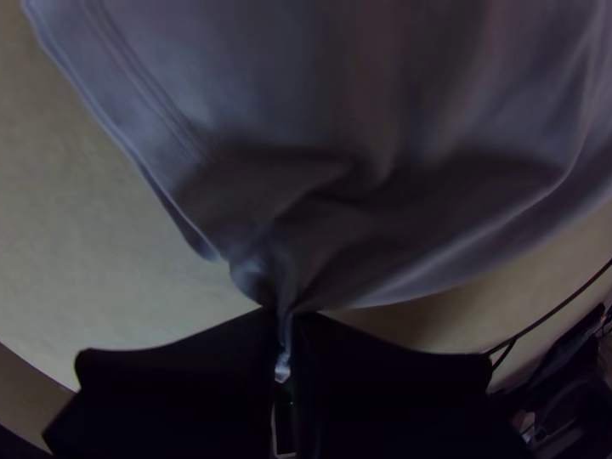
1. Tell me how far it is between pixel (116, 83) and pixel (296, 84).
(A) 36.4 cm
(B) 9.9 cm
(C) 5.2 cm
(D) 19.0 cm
(C)
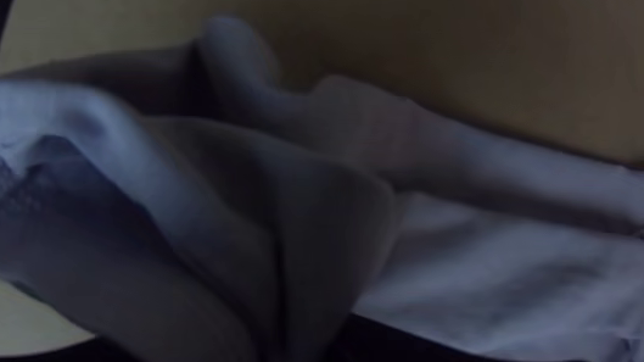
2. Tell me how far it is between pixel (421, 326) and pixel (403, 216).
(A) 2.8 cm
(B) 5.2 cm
(B)
